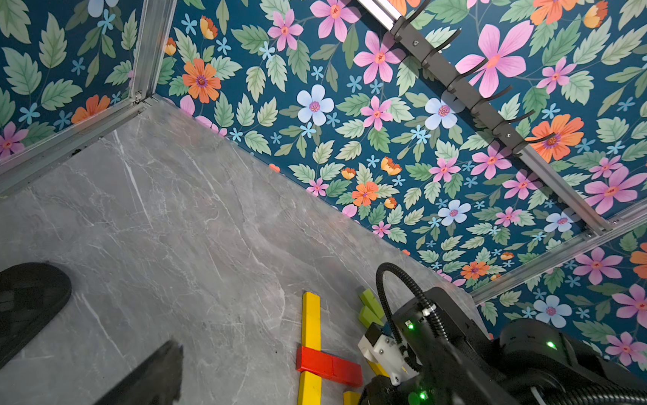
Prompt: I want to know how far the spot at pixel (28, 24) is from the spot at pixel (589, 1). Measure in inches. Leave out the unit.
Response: 33.3

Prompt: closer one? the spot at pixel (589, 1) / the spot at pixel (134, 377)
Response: spot at pixel (134, 377)

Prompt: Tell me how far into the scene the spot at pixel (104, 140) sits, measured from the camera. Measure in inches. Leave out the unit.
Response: 16.0

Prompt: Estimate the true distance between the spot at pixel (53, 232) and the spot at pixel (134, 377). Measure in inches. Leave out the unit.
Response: 13.7

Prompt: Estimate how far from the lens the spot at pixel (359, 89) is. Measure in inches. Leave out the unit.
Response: 22.3

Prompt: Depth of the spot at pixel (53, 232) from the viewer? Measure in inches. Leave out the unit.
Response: 11.3

